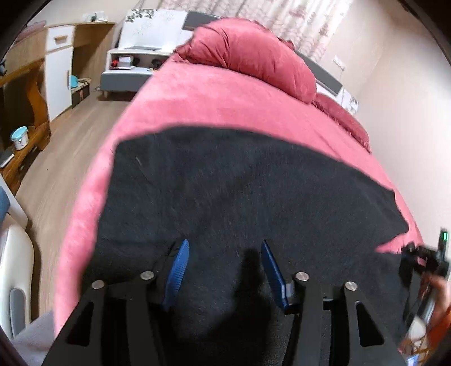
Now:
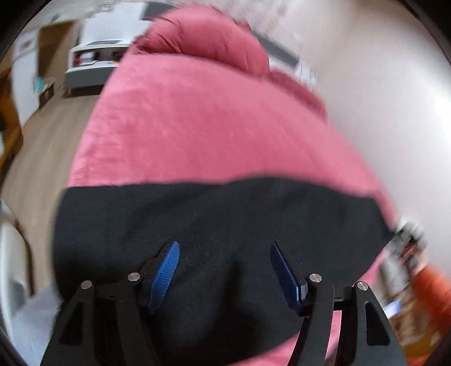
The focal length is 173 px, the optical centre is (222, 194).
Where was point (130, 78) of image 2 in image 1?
[170, 87]
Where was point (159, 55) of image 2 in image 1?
[203, 66]
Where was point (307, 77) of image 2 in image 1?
[348, 107]
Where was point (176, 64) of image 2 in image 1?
[223, 78]
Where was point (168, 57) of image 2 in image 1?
[213, 69]
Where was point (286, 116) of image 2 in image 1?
[342, 153]
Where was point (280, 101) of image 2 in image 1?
[330, 133]
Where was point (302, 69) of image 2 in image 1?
[343, 99]
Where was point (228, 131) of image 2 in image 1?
hidden
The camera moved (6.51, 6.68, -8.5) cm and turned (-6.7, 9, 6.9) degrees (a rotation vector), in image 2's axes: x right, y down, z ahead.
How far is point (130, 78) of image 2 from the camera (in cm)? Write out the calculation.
Match in image 1: (170, 87)
Lens distortion: too large to triangulate
Depth ≈ 37.1 cm
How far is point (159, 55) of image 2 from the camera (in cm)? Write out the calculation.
Match in image 1: (203, 66)
Lens distortion: too large to triangulate
Depth ≈ 63.2 cm
